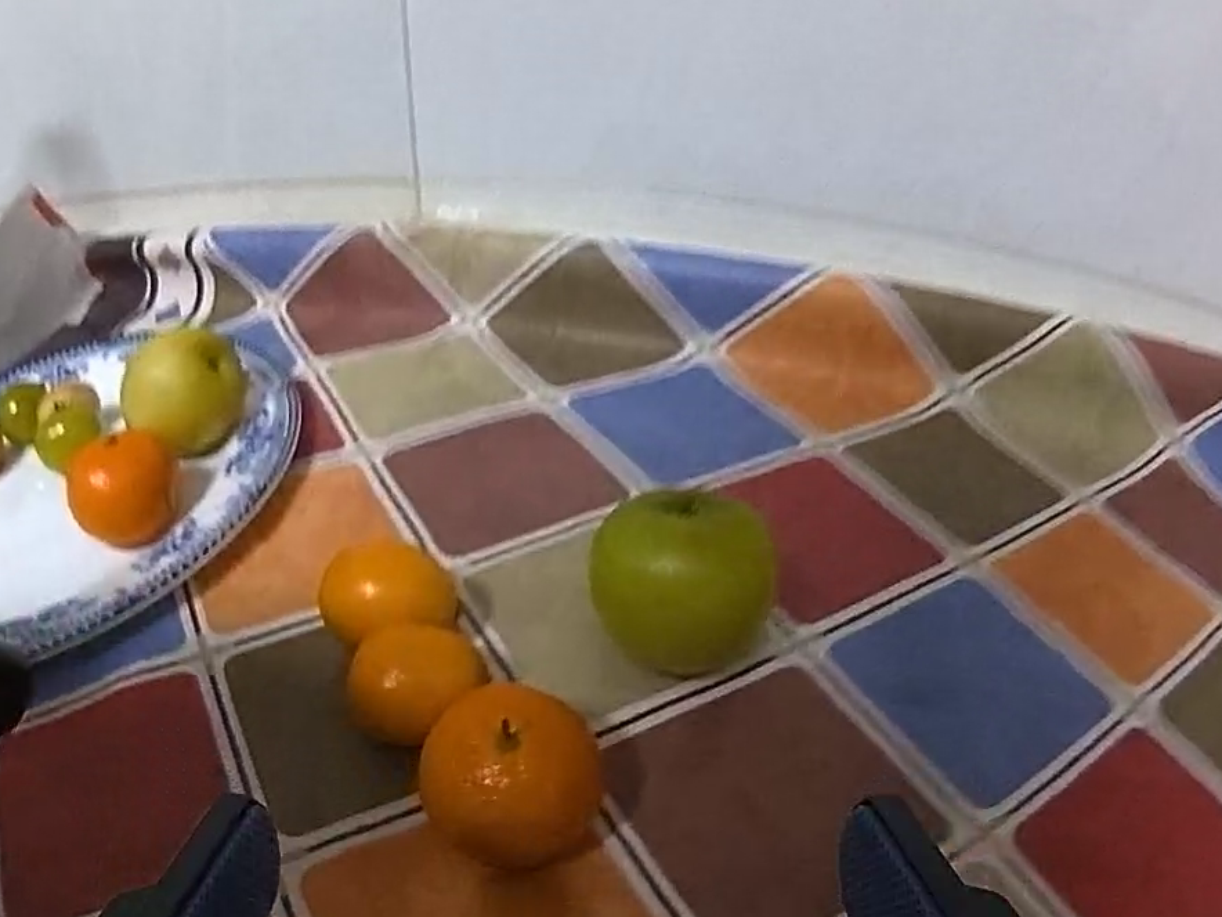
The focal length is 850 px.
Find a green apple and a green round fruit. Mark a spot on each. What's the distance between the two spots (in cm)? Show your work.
Green apple: at (680, 558), depth ≈ 20.6 cm
Green round fruit: at (20, 403), depth ≈ 31.4 cm
Gap in the image plane ≈ 27.3 cm
Depth gap = 31.4 − 20.6 = 10.8 cm
Distance = √(gap in the image plane² + depth gap²) = √(27.3² + 10.8²) = 29.4 cm
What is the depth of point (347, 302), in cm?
39.1
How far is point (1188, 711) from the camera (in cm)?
20.9
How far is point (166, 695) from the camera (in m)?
0.23
